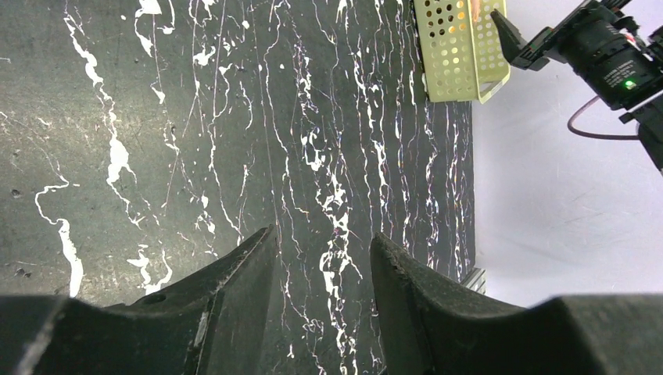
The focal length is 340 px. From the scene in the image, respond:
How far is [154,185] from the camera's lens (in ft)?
0.765

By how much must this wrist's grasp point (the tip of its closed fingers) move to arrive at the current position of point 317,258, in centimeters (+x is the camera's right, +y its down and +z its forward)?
(-0.7, 5.4, 21.8)

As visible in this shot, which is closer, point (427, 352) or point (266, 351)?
point (427, 352)

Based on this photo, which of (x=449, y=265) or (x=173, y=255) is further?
(x=449, y=265)

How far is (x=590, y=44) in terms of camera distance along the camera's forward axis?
1.352 feet

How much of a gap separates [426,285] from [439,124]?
1.878ft

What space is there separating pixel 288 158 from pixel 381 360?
33.7 centimetres

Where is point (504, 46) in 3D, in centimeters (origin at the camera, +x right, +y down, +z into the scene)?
(25.4, -20.5, 47.5)

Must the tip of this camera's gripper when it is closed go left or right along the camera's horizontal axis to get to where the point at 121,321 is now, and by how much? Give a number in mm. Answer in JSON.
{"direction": "left", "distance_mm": 25}

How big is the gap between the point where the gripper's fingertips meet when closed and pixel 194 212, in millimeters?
145

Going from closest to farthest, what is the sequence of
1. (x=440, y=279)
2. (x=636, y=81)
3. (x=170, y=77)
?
(x=440, y=279), (x=170, y=77), (x=636, y=81)

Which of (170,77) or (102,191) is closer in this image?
(102,191)

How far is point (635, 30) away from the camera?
0.412 m

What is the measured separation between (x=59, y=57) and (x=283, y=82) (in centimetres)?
17.3

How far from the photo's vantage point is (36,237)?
0.607 ft

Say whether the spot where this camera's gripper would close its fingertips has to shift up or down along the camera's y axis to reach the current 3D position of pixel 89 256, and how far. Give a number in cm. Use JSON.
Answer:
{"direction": "down", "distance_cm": 2.2}

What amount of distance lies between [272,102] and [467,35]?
34.3 cm

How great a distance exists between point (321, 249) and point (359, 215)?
7.8cm

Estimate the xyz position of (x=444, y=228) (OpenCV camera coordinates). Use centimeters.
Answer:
(22.8, 7.2, 64.7)

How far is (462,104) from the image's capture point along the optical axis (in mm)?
692

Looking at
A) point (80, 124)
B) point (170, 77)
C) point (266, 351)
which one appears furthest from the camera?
point (266, 351)

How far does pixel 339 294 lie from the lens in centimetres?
40.1

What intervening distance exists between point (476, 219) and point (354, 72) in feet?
1.880

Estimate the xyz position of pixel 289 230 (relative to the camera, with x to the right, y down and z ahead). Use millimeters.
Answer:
(-35, 39, 334)

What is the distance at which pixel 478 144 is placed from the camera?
2.557ft

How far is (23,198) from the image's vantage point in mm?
180

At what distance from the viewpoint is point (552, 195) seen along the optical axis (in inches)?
28.07
